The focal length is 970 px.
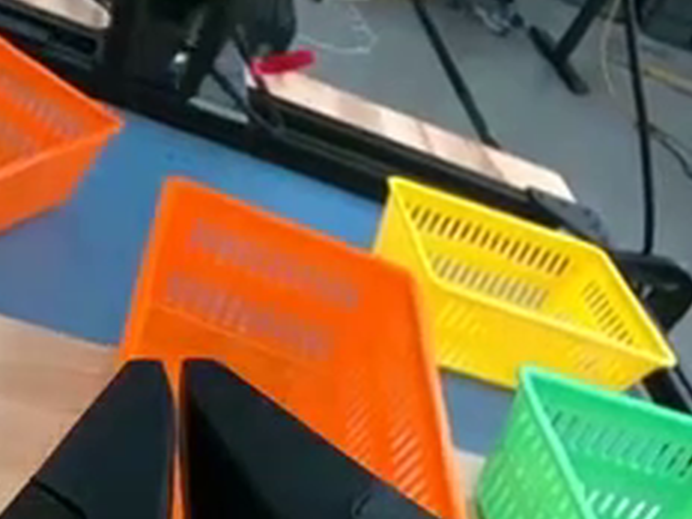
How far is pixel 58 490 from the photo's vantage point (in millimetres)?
71

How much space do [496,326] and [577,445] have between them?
0.451 ft

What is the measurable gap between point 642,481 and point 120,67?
15.96 inches

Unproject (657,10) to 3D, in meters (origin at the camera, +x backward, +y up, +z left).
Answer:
(-4.817, 1.121, -1.350)

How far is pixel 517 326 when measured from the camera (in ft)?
1.789

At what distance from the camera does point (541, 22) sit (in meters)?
4.671

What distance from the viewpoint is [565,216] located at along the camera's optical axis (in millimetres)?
793

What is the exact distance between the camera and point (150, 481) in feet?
0.244

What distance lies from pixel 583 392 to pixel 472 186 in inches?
15.53

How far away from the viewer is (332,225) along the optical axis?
648 mm

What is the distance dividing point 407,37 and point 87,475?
401.8cm

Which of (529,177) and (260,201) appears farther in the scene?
(529,177)

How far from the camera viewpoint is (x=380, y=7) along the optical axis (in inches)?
161.74

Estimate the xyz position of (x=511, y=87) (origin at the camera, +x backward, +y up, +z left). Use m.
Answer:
(-3.920, 0.647, -0.594)

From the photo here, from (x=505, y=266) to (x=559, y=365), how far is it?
9.8cm

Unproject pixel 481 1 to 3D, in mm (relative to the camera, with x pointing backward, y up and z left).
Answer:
(-4497, 1125, -561)

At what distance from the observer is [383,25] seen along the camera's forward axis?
3.962m

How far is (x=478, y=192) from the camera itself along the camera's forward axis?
78.1 cm

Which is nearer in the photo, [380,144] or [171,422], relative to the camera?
[171,422]

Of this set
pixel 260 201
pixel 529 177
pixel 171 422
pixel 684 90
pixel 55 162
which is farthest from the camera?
pixel 684 90

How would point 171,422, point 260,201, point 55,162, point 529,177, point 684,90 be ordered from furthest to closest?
point 684,90 > point 529,177 > point 260,201 > point 55,162 > point 171,422

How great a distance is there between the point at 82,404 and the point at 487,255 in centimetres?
35.2

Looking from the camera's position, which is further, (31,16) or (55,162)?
(31,16)
